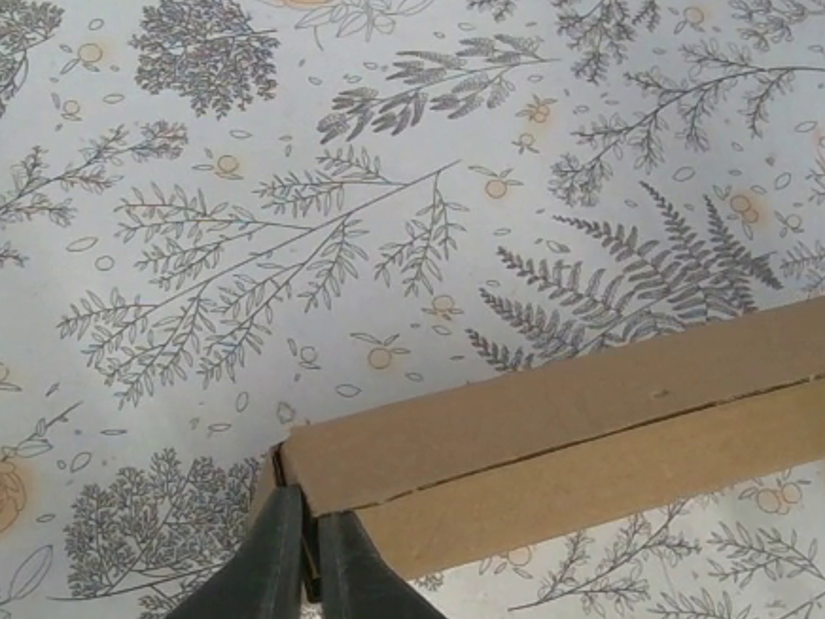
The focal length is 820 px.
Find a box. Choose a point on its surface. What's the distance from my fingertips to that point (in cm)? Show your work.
Where the fingertips would meet: pixel (317, 512), depth ≈ 14.9 cm
Box: pixel (500, 462), depth ≈ 15.1 cm
Forward = object depth − fingertip depth = 15.1 − 14.9 = 0.2 cm
Right of the fingertips ≈ 3.4 cm
Down from the fingertips ≈ -0.9 cm
Distance = √(forward² + right² + down²) = √(0.2² + 3.4² + (-0.9)²) = 3.5 cm
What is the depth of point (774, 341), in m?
0.17
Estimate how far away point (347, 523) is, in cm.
12.7
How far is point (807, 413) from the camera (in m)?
0.17
